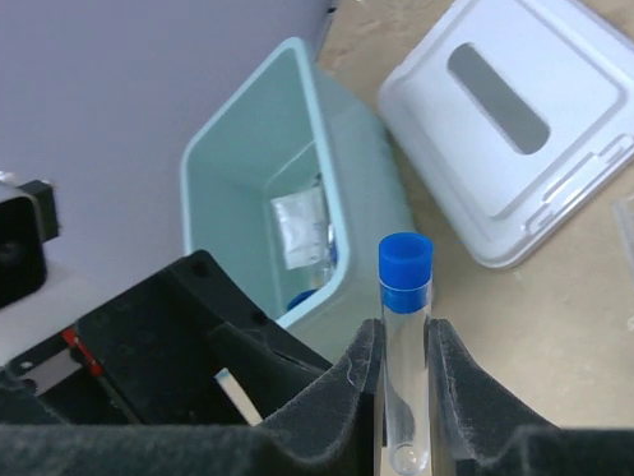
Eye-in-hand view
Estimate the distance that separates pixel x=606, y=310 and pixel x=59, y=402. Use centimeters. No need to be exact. 36
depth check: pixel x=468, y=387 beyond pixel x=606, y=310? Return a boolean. false
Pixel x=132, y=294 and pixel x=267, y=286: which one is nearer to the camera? pixel x=132, y=294
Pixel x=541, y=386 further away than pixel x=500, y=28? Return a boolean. false
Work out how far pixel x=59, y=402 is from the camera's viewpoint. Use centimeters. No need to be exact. 21
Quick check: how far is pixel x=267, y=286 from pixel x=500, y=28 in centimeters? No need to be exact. 36
